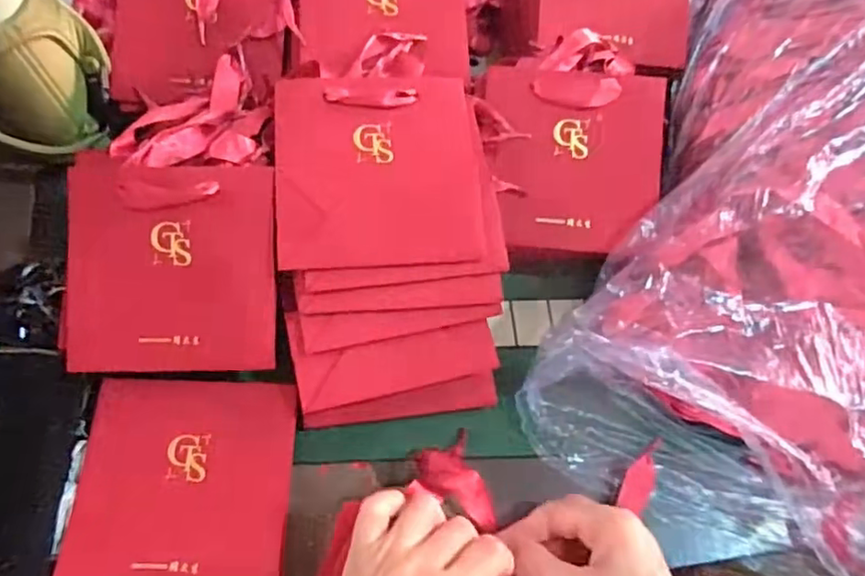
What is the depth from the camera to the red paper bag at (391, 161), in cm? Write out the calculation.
Edges: (275, 173), (482, 174)
True size parallel to the image plane ~ 14.6 cm
Size in the image = sqrt((482 - 275)**2 + (174 - 173)**2) = 207 px
Focal length ~ 610 px
Depth = focal length * true size / size in the image = 610 * 14.6 / 207 = 43.0 cm
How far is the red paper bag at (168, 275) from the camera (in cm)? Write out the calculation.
Edges: (168, 168), (168, 373)
True size parallel to the image plane ~ 14.1 cm
Size in the image = 373 - 168 = 205 px
Depth = focal length * true size / size in the image = 610 * 14.1 / 205 = 42.0 cm
